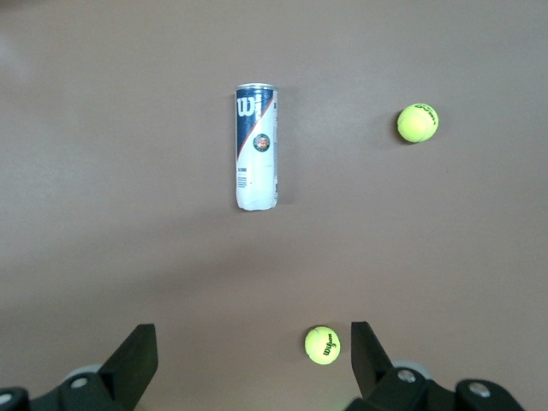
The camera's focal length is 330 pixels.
Robot, how far forward along the approach axis is the can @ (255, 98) from your fingertips, in millimeters? A rough figure will do. Spell it out.
Four hundred four millimetres.
on the wrist cam picture how far up or down is the can from where the fingers aim
Measure in millimeters. A rough figure will do. Spell it out.
One hundred ninety-three millimetres up.
